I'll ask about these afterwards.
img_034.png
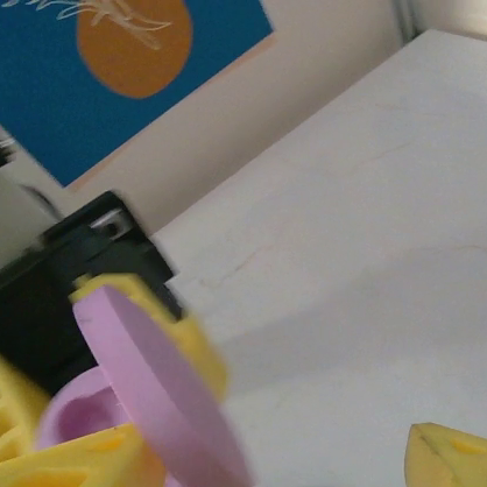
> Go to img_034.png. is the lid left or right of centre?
left
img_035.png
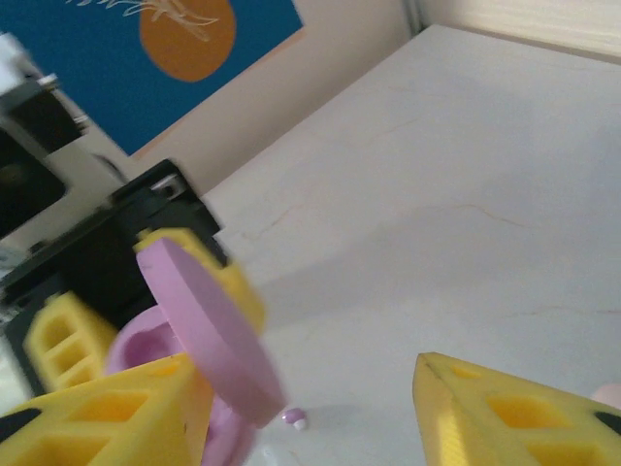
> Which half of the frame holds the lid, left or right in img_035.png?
left
